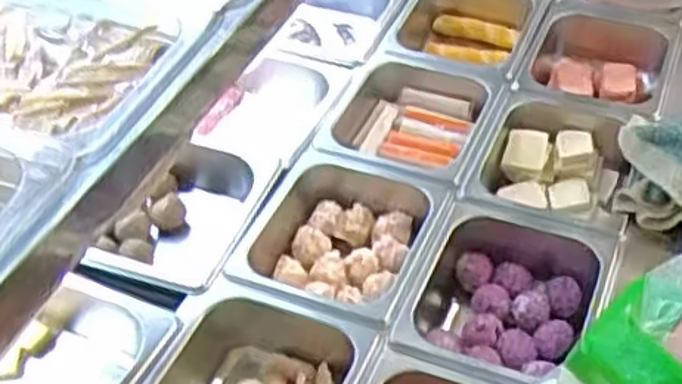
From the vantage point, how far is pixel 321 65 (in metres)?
0.975

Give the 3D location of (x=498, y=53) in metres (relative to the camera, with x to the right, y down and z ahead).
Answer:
(0.193, -0.170, 1.019)

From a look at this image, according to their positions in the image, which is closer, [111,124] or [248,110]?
[111,124]

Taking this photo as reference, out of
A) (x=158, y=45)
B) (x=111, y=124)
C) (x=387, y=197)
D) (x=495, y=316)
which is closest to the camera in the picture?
(x=111, y=124)

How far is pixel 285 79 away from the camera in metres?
0.977

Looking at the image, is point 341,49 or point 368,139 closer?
point 368,139

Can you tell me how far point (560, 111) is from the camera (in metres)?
0.884

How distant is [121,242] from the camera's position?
0.831 meters

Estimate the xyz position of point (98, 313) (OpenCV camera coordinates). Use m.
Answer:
(-0.223, 0.113, 0.793)

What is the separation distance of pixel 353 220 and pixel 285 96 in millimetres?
208

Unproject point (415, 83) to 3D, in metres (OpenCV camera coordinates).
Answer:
(0.085, -0.124, 0.952)

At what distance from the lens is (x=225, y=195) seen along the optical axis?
2.886 feet

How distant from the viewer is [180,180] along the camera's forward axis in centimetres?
89.1

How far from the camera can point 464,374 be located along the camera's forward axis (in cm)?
65.0

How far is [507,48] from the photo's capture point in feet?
3.453

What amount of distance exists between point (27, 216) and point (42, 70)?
0.155 m

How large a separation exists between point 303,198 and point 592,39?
42.0 cm

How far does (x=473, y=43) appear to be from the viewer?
1.053 m

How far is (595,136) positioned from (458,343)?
31.0 cm

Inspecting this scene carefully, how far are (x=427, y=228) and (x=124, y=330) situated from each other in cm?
29.2

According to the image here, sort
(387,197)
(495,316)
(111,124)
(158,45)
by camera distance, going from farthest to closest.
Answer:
(387,197)
(495,316)
(158,45)
(111,124)

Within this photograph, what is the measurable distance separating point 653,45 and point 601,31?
6.3 centimetres

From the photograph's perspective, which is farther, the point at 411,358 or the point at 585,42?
the point at 585,42
